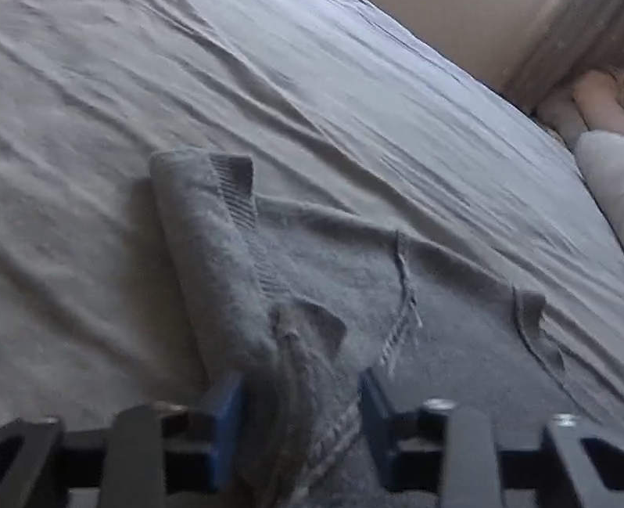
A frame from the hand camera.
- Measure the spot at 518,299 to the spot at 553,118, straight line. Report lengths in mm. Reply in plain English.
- Best guess: 1873 millimetres.
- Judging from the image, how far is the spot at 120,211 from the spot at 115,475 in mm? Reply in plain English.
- approx 142 millimetres
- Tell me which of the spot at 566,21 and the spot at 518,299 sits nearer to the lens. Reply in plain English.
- Pretty sure it's the spot at 518,299.
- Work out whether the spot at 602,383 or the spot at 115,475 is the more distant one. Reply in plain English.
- The spot at 602,383, it's more distant.
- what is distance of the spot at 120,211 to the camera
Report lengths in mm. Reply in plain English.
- About 201 millimetres.
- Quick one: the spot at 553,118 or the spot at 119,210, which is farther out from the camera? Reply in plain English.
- The spot at 553,118 is further.
